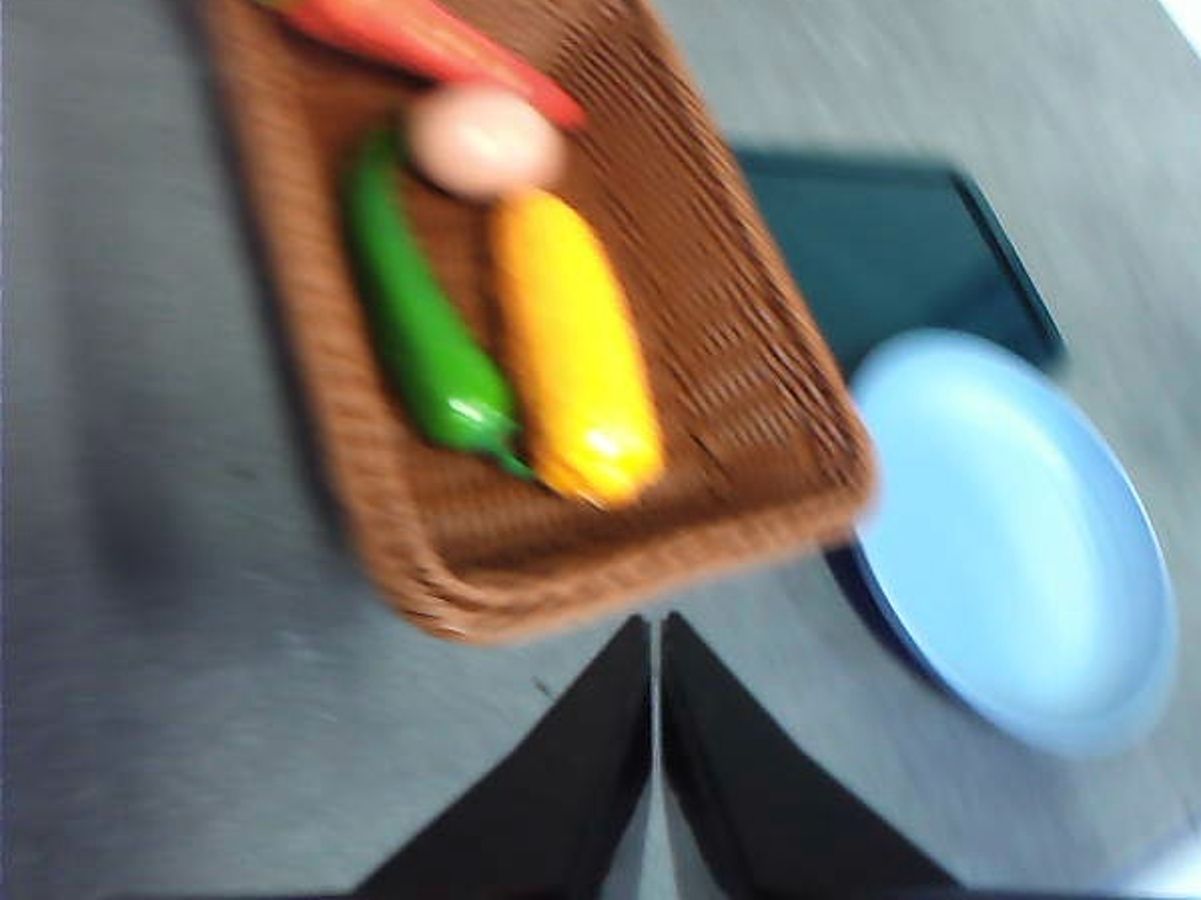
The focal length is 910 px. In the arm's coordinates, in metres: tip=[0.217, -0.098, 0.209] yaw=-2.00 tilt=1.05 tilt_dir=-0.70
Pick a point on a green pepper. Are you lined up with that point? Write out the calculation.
Green pepper: pixel (422, 319)
Going straight down, the gripper lands at: (388, 882)
Error right in the image ≈ -0.026 m, after correcting for the viewing angle (in raw pixels, the point is right of the landing spot)
Error up in the image ≈ 0.163 m
Image right, in the arm's axes = (cos(yaw), sin(yaw)) = (cos(-2.00), sin(-2.00)) = (-0.416, -0.909)
Image up, in the arm's axes = (-sin(yaw), cos(yaw)) = (0.909, -0.416)
Move = error right × image right + error up × image up = -0.026 × (-0.416, -0.909) + 0.163 × (0.909, -0.416) = (0.159, -0.044) m
Goal = tip + move = (0.217, -0.098) + (0.159, -0.044) = (0.376, -0.142) m
Distance to move = √(0.159² + (-0.044)²) = 0.165 m
Lined up (within 0.02 m)? 0.165 ≥ 0.02, so no
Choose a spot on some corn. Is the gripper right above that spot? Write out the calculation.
Corn: pixel (576, 343)
Going straight down, the gripper lands at: (388, 882)
Error right in the image ≈ 0.025 m
Error up in the image ≈ 0.160 m
Image right, in the arm's axes = (cos(yaw), sin(yaw)) = (cos(-2.00), sin(-2.00)) = (-0.416, -0.909)
Image up, in the arm's axes = (-sin(yaw), cos(yaw)) = (0.909, -0.416)
Move = error right × image right + error up × image up = 0.025 × (-0.416, -0.909) + 0.160 × (0.909, -0.416) = (0.135, -0.089) m
Goal = tip + move = (0.217, -0.098) + (0.135, -0.089) = (0.352, -0.187) m
Distance to move = √(0.135² + (-0.089)²) = 0.162 m
Lined up (within 0.02 m)? 0.162 ≥ 0.02, so no
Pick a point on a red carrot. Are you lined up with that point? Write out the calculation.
Red carrot: pixel (410, 15)
Going straight down, the gripper lands at: (388, 882)
Error right in the image ≈ -0.054 m, after correcting for the viewing angle (in raw pixels, the point is right of the landing spot)
Error up in the image ≈ 0.284 m
Image right, in the arm's axes = (cos(yaw), sin(yaw)) = (cos(-2.00), sin(-2.00)) = (-0.416, -0.909)
Image up, in the arm's axes = (-sin(yaw), cos(yaw)) = (0.909, -0.416)
Move = error right × image right + error up × image up = -0.054 × (-0.416, -0.909) + 0.284 × (0.909, -0.416) = (0.281, -0.069) m
Goal = tip + move = (0.217, -0.098) + (0.281, -0.069) = (0.498, -0.167) m
Distance to move = √(0.281² + (-0.069)²) = 0.289 m
Lined up (within 0.02 m)? 0.289 ≥ 0.02, so no
